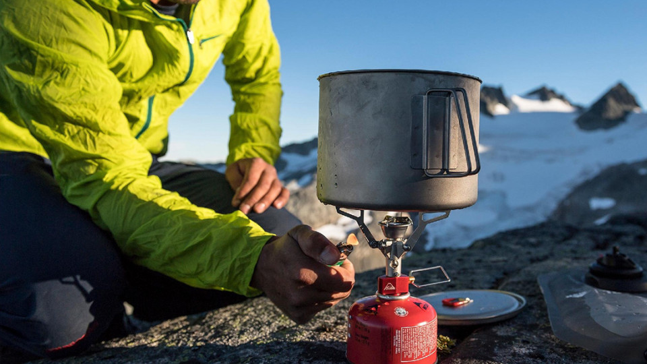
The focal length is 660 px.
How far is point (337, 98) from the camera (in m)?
0.652
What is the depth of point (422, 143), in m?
0.623
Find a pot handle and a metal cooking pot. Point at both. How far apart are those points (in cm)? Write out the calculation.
Pot handle: at (447, 136), depth ≈ 62.6 cm
Metal cooking pot: at (397, 139), depth ≈ 62.7 cm
Difference across the image ≈ 4.7 cm
Depth difference = 62.7 - 62.6 = 0.1 cm
Straight-line distance = sqrt(difference across the image^2 + depth difference^2) = sqrt(4.7^2 + 0.1^2) = 4.7 cm
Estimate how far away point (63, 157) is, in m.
0.817
